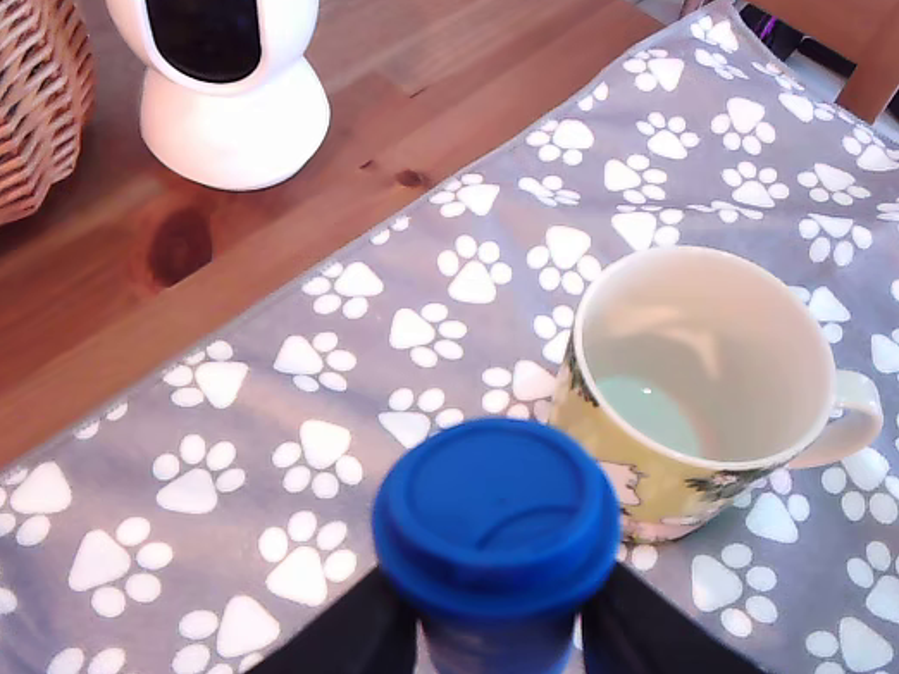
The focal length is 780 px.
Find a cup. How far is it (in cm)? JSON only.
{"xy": [498, 512], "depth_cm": 10.0}
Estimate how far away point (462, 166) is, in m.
0.359
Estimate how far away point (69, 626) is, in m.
0.237
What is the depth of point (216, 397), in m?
0.282
